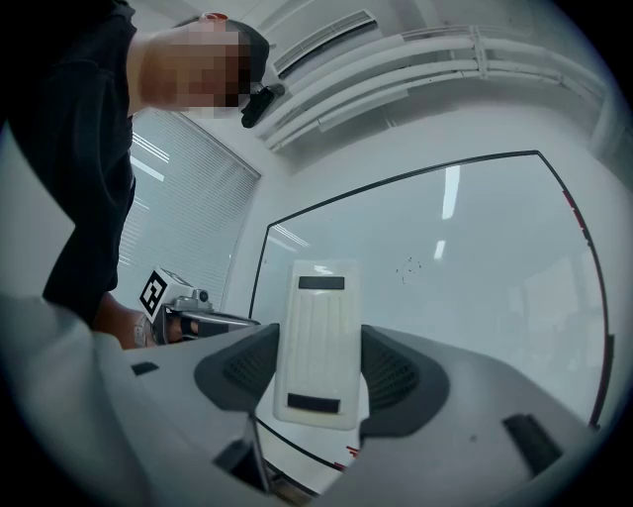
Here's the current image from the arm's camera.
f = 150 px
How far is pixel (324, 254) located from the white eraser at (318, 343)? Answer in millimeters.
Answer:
Around 432 millimeters.
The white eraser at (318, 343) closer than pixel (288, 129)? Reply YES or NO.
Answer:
YES.
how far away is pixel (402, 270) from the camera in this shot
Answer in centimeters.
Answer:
It's about 34.9 centimeters away.
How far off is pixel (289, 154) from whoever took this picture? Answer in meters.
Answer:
That's 1.455 meters.
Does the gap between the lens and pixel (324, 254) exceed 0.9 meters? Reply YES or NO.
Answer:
NO.
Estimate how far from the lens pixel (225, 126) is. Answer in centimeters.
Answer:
It's 91.0 centimeters away.
